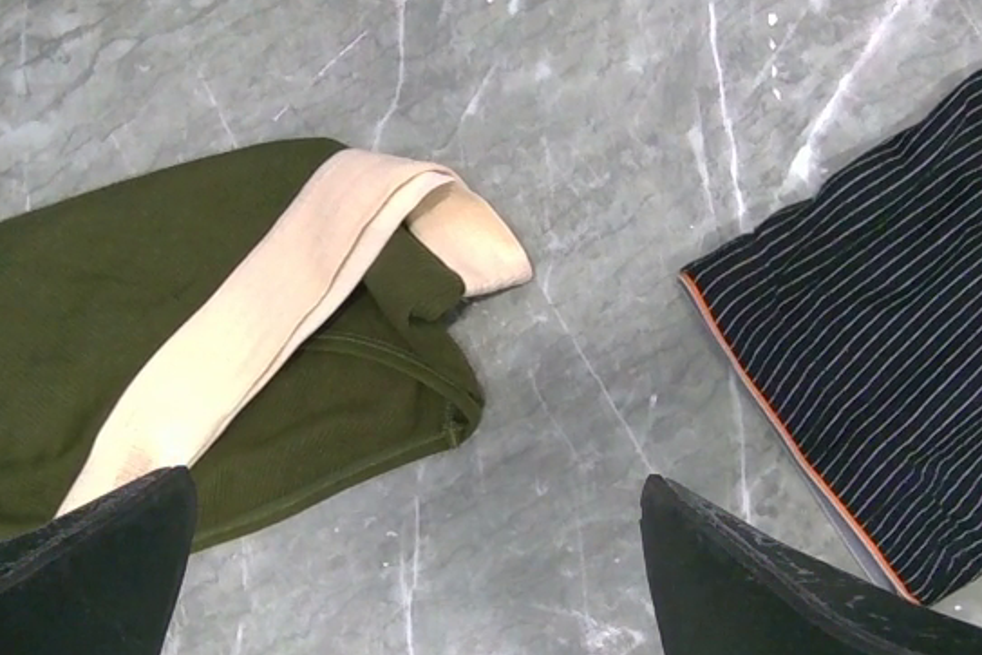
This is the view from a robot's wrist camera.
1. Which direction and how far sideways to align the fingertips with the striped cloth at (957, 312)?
right by 19.5 centimeters
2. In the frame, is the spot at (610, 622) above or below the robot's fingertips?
below
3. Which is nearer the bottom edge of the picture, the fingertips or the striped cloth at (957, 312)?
the fingertips
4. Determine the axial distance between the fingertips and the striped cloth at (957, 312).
12.9 centimeters
